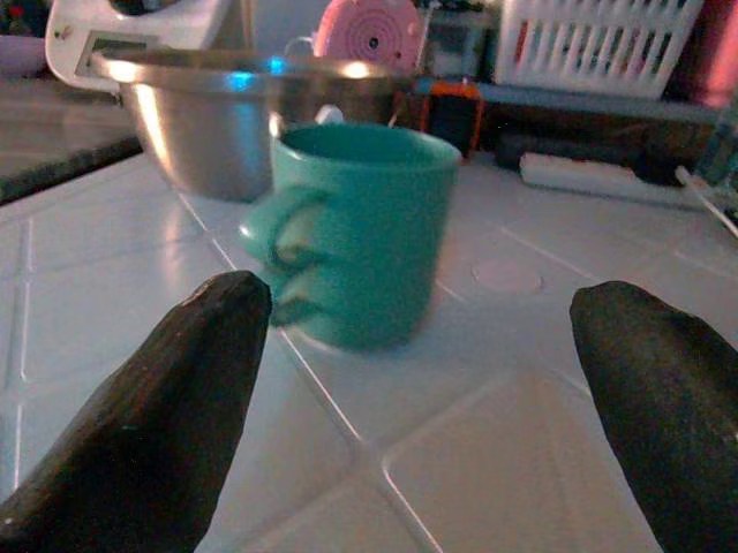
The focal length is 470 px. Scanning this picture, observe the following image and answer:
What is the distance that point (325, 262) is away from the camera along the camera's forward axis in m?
0.183

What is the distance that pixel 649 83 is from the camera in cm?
53.4

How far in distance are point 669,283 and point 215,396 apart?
0.339 m

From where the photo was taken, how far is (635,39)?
20.24 inches

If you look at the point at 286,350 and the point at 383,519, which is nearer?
the point at 383,519

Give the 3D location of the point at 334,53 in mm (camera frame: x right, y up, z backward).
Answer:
(-36, 254, -543)

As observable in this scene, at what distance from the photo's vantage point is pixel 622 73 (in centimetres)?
53.4

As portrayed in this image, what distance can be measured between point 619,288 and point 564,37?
543mm

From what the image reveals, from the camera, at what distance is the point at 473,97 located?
1.659 ft

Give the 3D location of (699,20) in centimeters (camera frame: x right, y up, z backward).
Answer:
(39.2, 29.3, -54.2)

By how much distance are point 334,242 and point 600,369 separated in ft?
0.362

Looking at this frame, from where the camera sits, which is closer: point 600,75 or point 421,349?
point 421,349

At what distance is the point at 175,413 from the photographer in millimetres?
61

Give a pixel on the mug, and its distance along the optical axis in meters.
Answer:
(366,229), 0.173 meters

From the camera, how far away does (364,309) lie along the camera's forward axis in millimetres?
192

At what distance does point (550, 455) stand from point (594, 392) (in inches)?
3.81

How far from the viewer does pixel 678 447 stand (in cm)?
6.6

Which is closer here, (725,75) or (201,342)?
(201,342)
